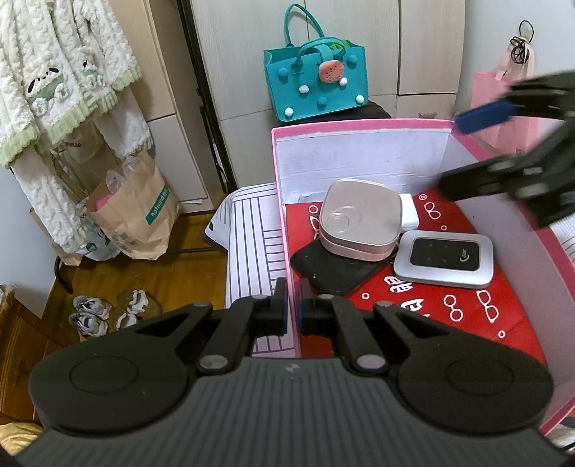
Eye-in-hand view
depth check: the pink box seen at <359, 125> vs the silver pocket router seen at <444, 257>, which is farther The pink box
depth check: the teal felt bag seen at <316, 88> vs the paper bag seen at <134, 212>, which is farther The paper bag
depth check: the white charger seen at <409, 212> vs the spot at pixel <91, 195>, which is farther The spot at pixel <91, 195>
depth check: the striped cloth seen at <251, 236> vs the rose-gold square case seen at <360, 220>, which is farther The striped cloth
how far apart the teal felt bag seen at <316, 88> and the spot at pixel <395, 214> 626 millimeters
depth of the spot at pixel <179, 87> 933 millimeters
